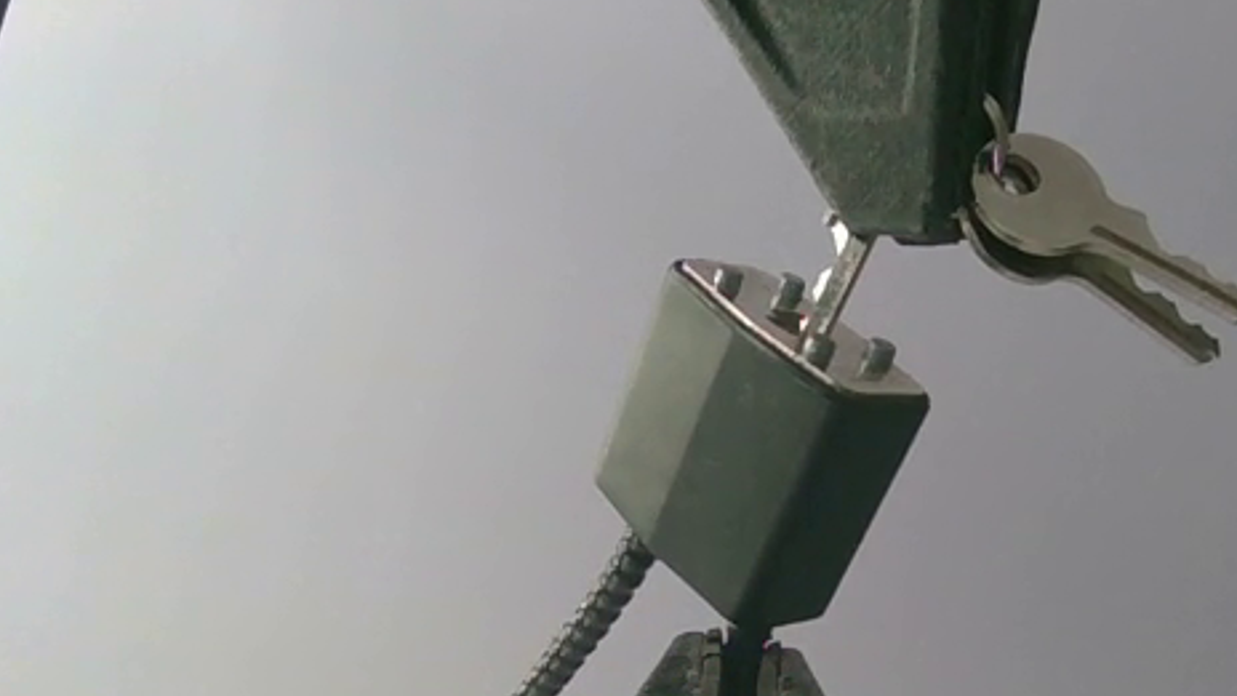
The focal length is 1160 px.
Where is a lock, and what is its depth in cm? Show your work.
Pixel: (774, 406)
Endpoints: (677, 575), (813, 312)
Size in the image = √((813 − 677)² + (575 − 312)²) = 296 px
Actual size ≈ 3.4 cm
Distance = focal length × actual size ÷ size in the image = 1160 × 3.4 ÷ 296 = 13.3 cm
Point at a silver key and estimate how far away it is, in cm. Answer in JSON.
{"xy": [1049, 212], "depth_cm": 11.9}
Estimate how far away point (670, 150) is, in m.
0.727
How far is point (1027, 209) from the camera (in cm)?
11.9
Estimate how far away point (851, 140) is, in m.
0.121
